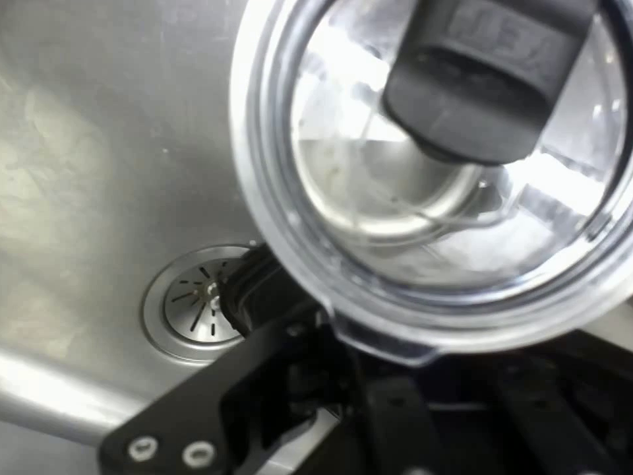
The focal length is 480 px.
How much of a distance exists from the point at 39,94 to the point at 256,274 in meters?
0.174

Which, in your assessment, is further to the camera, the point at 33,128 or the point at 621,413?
the point at 33,128

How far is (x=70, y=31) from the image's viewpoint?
0.773 ft

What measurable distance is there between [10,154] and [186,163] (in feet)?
0.305

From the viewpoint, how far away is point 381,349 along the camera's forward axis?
4.08 inches

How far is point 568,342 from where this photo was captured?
0.117m

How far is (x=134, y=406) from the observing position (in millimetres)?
389

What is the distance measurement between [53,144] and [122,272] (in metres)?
0.095

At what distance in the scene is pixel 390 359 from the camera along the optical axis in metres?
0.101

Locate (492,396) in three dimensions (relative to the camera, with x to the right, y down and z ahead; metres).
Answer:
(0.034, 0.031, 0.095)

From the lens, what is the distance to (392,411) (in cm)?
8.5

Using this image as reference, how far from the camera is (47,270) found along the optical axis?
0.304 metres

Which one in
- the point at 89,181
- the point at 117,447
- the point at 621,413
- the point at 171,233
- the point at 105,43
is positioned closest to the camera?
the point at 117,447

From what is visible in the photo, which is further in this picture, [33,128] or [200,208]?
[200,208]

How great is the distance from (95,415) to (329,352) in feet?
1.069

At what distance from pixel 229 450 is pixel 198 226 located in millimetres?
243

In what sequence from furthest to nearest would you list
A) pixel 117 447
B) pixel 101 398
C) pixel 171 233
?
1. pixel 101 398
2. pixel 171 233
3. pixel 117 447

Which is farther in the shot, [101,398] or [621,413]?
[101,398]

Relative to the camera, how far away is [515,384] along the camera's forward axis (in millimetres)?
95

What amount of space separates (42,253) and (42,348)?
0.264 ft

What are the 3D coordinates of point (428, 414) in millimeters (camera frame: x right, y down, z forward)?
(19, 31, 84)

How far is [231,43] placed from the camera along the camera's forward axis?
25.8 centimetres

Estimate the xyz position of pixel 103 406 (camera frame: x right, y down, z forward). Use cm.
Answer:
(-16.8, 13.2, 37.5)
